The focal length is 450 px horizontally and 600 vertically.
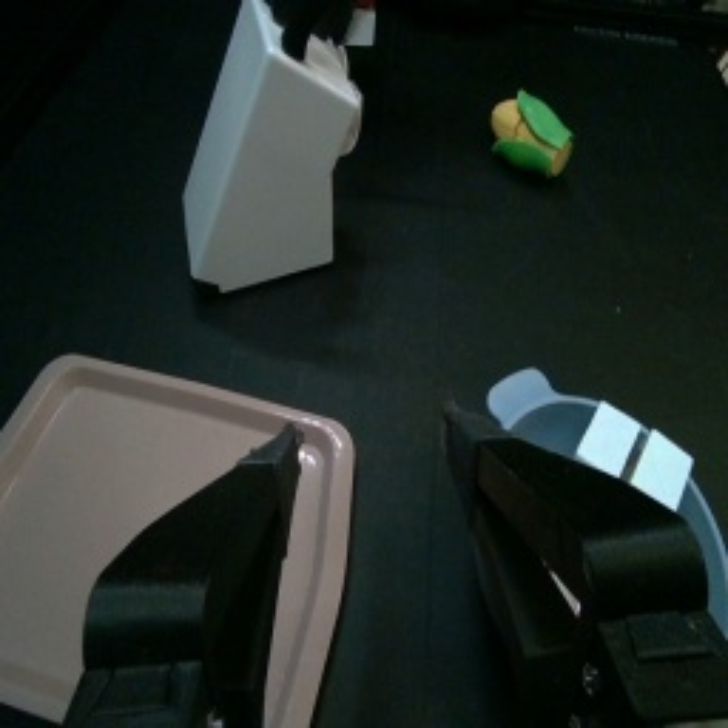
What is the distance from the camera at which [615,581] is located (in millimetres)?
72

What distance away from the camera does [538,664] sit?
0.100 metres

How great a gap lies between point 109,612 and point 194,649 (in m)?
0.014

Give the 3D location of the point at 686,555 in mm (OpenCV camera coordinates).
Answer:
(53, 23, 73)

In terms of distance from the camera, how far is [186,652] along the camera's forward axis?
2.70 inches

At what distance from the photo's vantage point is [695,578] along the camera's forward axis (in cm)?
7.2

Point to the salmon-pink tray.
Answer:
(129, 459)

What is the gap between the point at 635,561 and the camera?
72 millimetres

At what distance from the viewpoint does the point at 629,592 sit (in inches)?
2.82

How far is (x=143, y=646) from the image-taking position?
0.224ft

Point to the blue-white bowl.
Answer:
[550,427]

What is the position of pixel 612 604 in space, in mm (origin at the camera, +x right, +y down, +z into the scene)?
(40, 29, 72)

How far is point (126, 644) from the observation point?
0.068 metres
